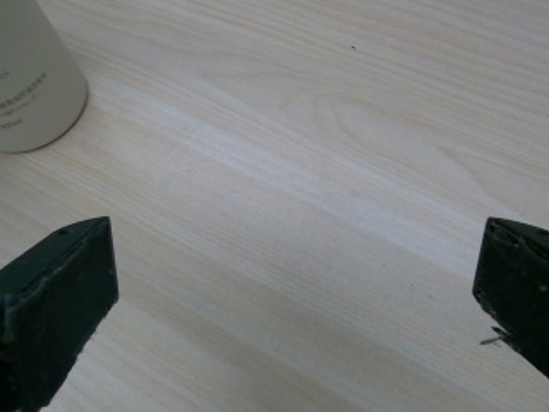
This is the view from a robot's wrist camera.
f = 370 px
[INFO] point <64, 203>/point <529, 299> farther from lens: Point <64, 203>.
[INFO] depth of point <119, 102>: 24.1 cm.
[INFO] point <177, 311> depth from viewpoint: 18.9 cm.
[INFO] point <462, 122> depth: 23.5 cm.
